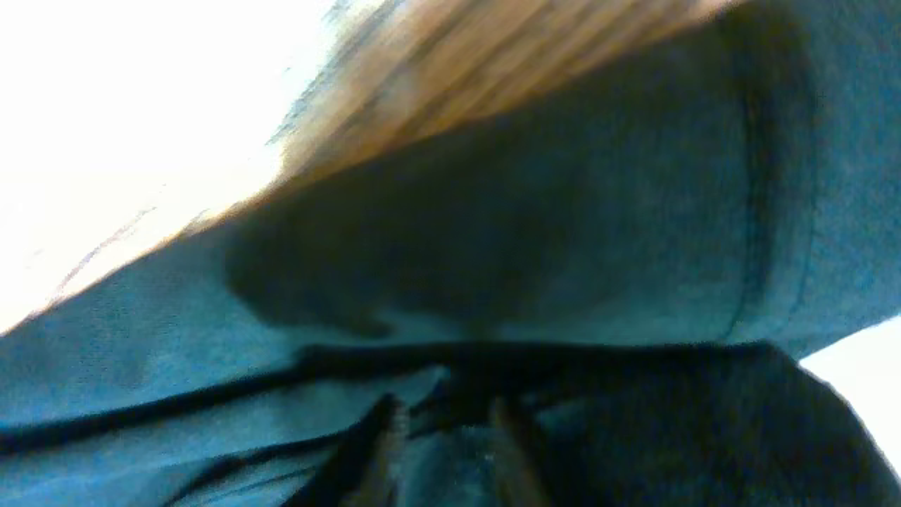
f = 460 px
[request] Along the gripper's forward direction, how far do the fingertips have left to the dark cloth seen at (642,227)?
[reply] Approximately 1.4 cm.
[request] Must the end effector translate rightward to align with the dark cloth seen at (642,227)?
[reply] Yep.
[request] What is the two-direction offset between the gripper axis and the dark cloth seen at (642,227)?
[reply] Right by 4.0 cm, then up by 3.7 cm.
